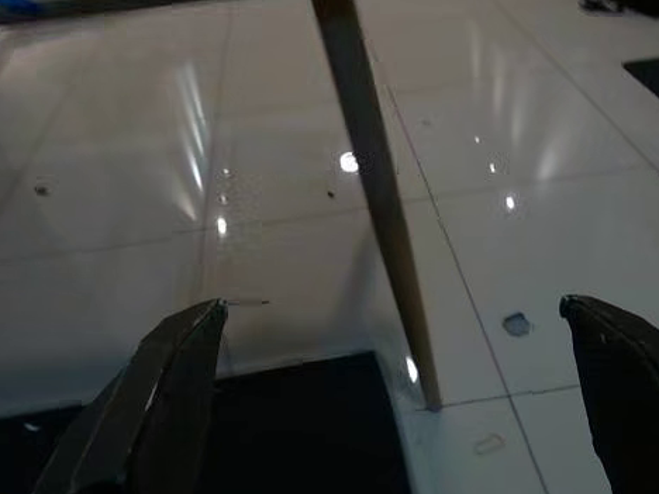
Operator: In this picture, how far from the camera is the spot at pixel (402, 439) (inches)? A rough figure will do.
Robot: 32
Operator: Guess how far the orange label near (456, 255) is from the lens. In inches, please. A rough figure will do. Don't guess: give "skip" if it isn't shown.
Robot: skip
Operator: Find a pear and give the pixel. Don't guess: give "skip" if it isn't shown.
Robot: skip
Operator: I want to know how far the roundish fleck near (517, 325) is from the camera. In inches, please. A rough figure will do. Don't guess: give "skip" if it isn't shown.
Robot: 37
